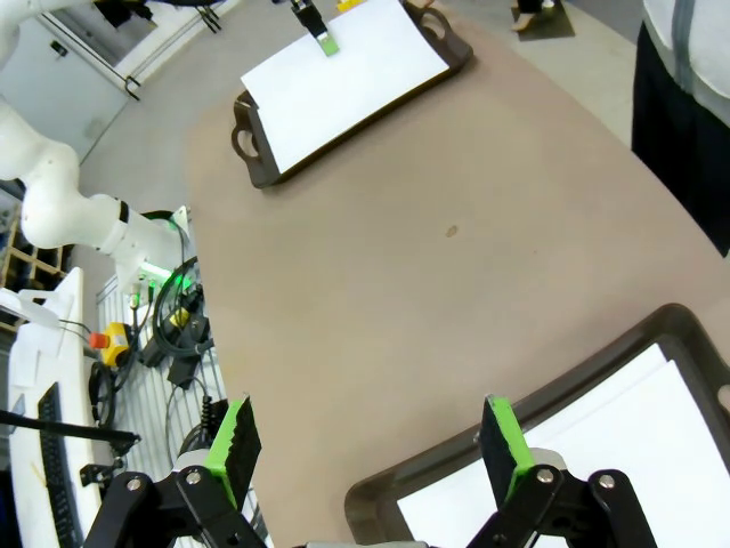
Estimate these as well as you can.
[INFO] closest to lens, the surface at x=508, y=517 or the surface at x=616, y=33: surface at x=508, y=517
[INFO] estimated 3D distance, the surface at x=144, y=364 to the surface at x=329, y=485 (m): 0.57
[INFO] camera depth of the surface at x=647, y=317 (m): 0.31
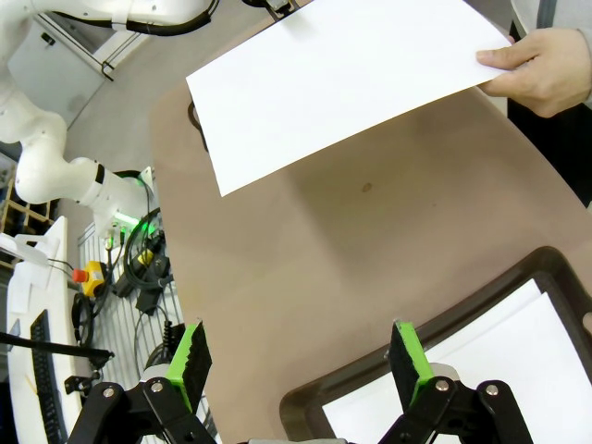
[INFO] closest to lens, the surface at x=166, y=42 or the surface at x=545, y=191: surface at x=545, y=191
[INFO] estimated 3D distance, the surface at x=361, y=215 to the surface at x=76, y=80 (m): 4.61
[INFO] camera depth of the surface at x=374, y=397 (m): 0.35
